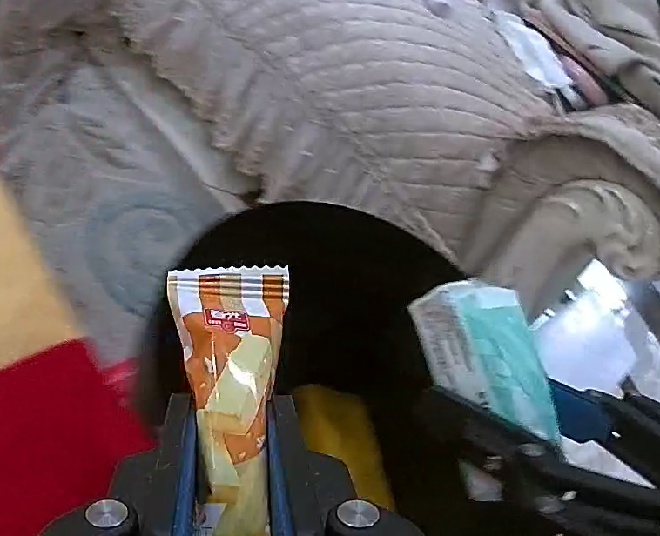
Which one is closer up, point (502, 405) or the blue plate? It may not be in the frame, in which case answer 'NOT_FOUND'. NOT_FOUND
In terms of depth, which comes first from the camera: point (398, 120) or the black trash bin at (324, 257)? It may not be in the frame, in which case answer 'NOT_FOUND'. the black trash bin at (324, 257)
